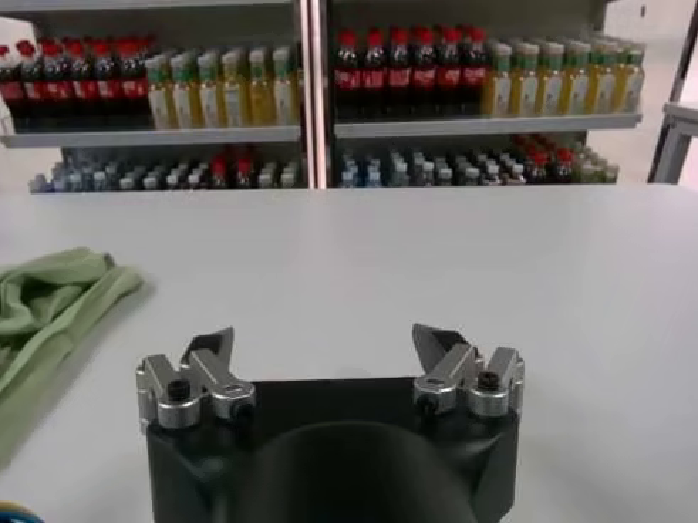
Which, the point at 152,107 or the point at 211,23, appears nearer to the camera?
the point at 152,107

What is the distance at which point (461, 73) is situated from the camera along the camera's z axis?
4.407 feet

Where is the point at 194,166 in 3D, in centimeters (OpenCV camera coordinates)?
(-53.2, -32.3, 160.1)

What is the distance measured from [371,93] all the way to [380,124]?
0.316 feet

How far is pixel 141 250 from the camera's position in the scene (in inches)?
18.24

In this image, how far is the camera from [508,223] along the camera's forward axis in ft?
1.663

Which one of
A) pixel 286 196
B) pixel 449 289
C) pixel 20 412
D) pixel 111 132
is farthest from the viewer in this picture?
pixel 111 132

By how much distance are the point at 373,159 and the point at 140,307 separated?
1270mm

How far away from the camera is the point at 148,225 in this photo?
0.525 metres

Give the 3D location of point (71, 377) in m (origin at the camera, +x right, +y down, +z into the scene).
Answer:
(-0.179, 0.075, 0.296)

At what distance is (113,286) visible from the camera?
14.93 inches

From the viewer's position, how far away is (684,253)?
1.424ft

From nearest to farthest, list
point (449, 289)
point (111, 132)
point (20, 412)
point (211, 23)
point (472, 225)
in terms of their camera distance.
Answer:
point (20, 412) → point (449, 289) → point (472, 225) → point (111, 132) → point (211, 23)

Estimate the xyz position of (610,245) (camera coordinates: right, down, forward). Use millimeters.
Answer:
(248, -15, 454)

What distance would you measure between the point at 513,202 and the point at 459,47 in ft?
3.058

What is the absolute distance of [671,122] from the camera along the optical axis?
1.212 m

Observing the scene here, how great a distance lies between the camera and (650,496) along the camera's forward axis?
21.7 centimetres

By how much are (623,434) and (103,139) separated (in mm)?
1480

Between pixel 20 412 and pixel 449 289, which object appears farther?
pixel 449 289

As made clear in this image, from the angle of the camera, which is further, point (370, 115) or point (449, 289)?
point (370, 115)

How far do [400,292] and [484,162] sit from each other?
123.8 cm

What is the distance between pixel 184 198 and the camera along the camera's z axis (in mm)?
601

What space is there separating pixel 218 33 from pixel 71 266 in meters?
1.405
